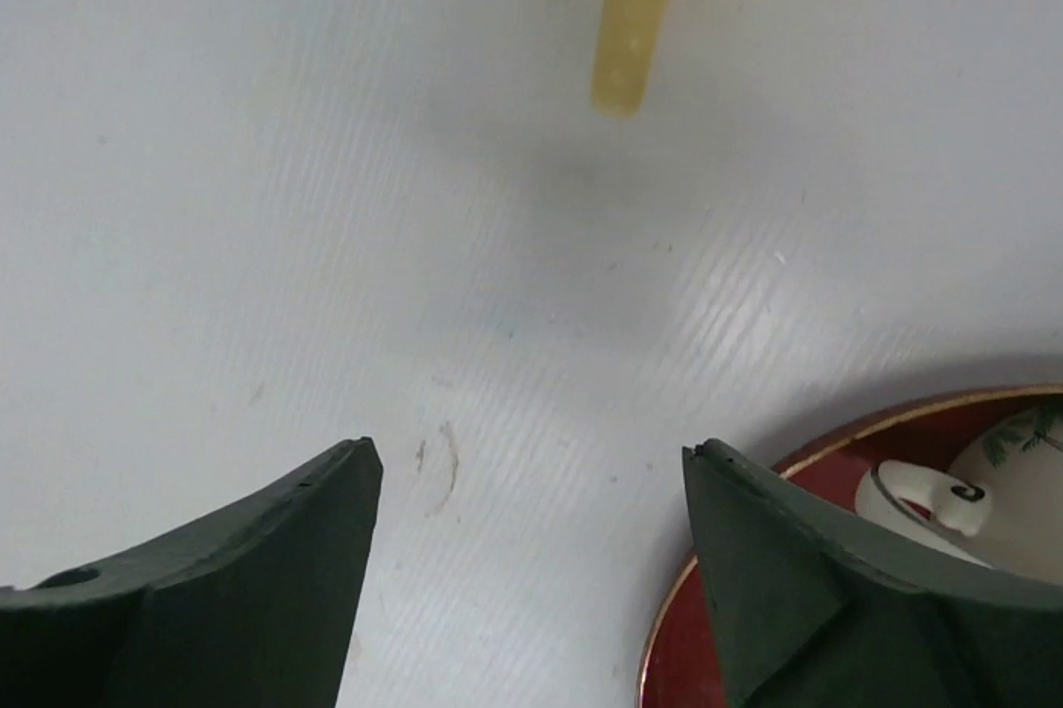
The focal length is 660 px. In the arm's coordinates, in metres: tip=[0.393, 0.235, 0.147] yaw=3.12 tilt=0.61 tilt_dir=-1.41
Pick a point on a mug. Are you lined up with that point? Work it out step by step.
Mug: at (1053, 504)
Spot straight below the gripper: (562, 327)
Offset right in the image ≈ 0.167 m
Offset up in the image ≈ -0.044 m
Image right, in the arm's axes = (cos(yaw), sin(yaw)) = (cos(3.12), sin(3.12)) = (-1.000, 0.022)
Image up, in the arm's axes = (-sin(yaw), cos(yaw)) = (-0.022, -1.000)
Move = offset right × image right + offset up × image up = 0.167 × (-1.000, 0.022) + (-0.044) × (-0.022, -1.000) = (-0.166, 0.048) m
New position = tip + move = (0.393, 0.235) + (-0.166, 0.048) = (0.227, 0.283) m
Length of the move = √((-0.166)² + 0.048²) = 0.173 m
Lined up (within 0.02 m)? 0.173 ≥ 0.02, so no
